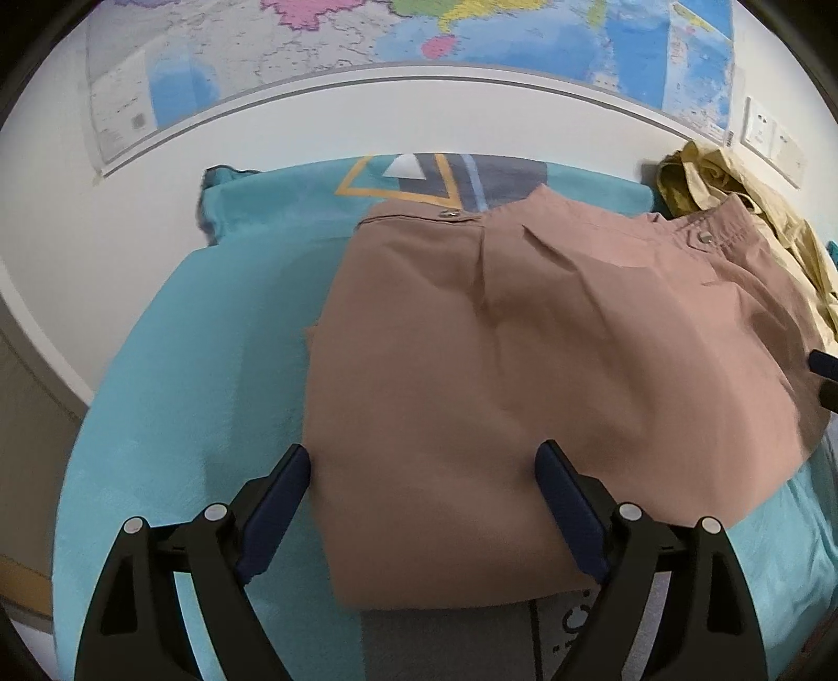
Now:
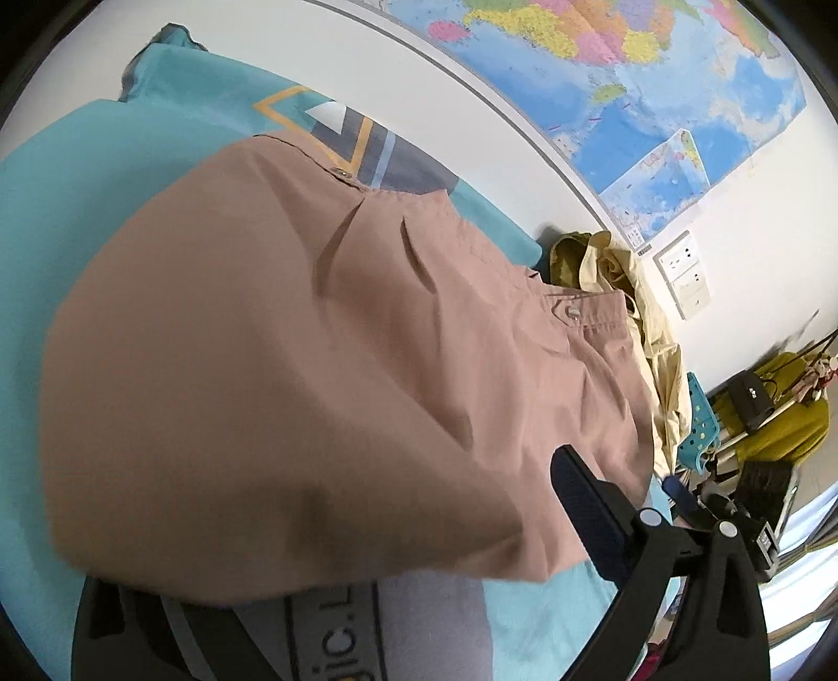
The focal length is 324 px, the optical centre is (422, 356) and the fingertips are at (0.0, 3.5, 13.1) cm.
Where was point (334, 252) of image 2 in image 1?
[483, 287]
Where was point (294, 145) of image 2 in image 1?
[400, 214]
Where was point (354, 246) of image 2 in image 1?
[495, 273]
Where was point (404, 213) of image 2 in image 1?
[520, 221]
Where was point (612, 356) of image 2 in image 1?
[755, 264]
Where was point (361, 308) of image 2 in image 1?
[526, 320]
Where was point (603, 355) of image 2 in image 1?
[747, 267]
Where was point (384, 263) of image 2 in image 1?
[524, 274]
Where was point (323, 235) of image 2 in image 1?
[467, 278]
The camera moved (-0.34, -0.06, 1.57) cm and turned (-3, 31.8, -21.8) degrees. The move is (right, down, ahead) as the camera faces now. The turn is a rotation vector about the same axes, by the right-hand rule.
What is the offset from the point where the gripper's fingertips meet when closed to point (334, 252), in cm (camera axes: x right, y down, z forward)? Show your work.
Same point in image 1: (483, 287)
Lens distortion: small
Without the rotation = (483, 287) rotated by (3, -31.8, 21.8) degrees = (328, 260)
Shift in y = 260 - 252 = 8 px, too small to triangulate
Estimated depth ≈ 13.9 cm
Right of the camera ≈ -4.0 cm
Down from the camera ≈ -4.7 cm
From the fingertips = (right, down, depth) - fingertips = (-4.0, -4.7, 13.9) - (0.0, 3.5, 13.1) = (-4.0, -8.2, 0.8) cm
Between the fingers? no
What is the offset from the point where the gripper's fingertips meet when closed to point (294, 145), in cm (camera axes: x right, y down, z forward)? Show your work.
Same point in image 1: (400, 214)
Lens distortion: too large to triangulate
Estimated depth ≈ 15.1 cm
Right of the camera ≈ -7.6 cm
Down from the camera ≈ -12.5 cm
From the fingertips = (right, down, depth) - fingertips = (-7.6, -12.5, 15.1) - (0.0, 3.5, 13.1) = (-7.6, -16.0, 2.0) cm
Between the fingers? no
